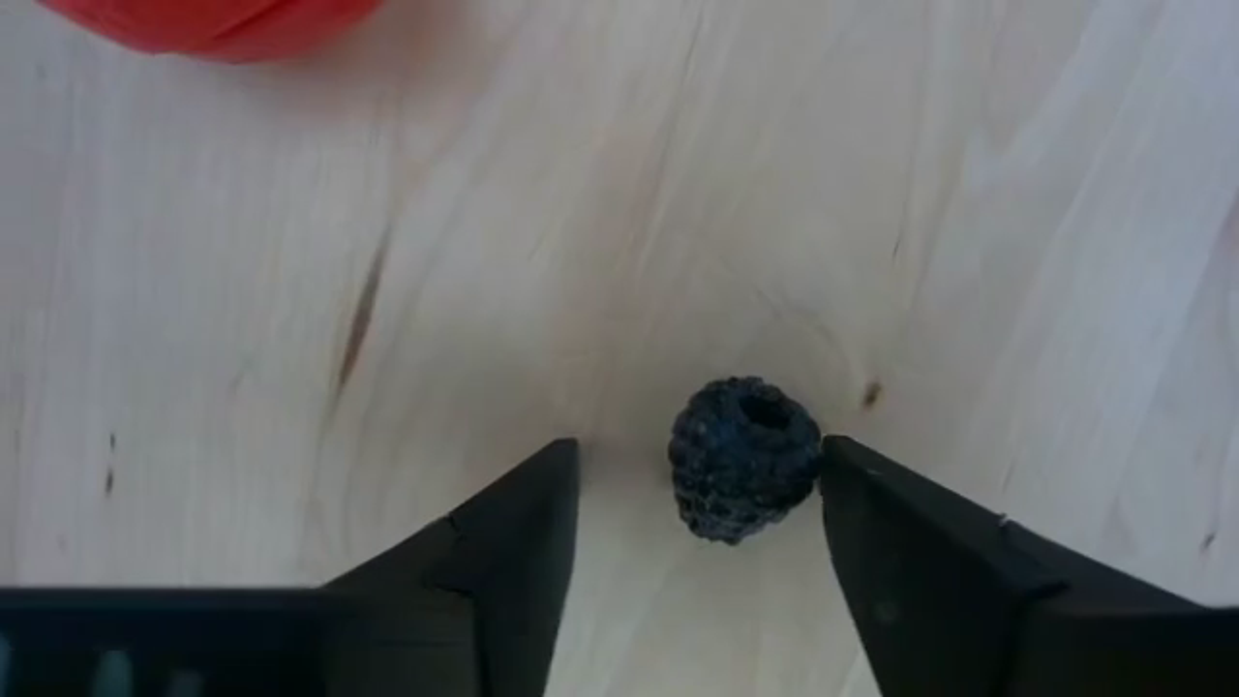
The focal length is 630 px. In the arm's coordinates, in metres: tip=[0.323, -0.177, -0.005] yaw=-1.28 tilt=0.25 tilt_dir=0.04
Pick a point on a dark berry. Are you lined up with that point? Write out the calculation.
Dark berry: at (742, 455)
Spot straight below the gripper: (683, 464)
Error right in the picture ≈ 0.008 m
Error up in the picture ≈ 0.005 m
Picture right, in the arm's axes = (cos(yaw), sin(yaw)) = (cos(-1.28), sin(-1.28)) = (0.287, -0.958)
Picture up, in the arm's axes = (-sin(yaw), cos(yaw)) = (0.958, 0.287)
Move = error right × picture right + error up × picture up = 0.008 × (0.287, -0.958) + 0.005 × (0.958, 0.287) = (0.007, -0.006) m
Goal = tip + move = (0.323, -0.177) + (0.007, -0.006) = (0.330, -0.183) m
Length of the move = √(0.007² + (-0.006)²) = 0.009 m
Lined up (within 0.02 m)? 0.009 < 0.02, so yes
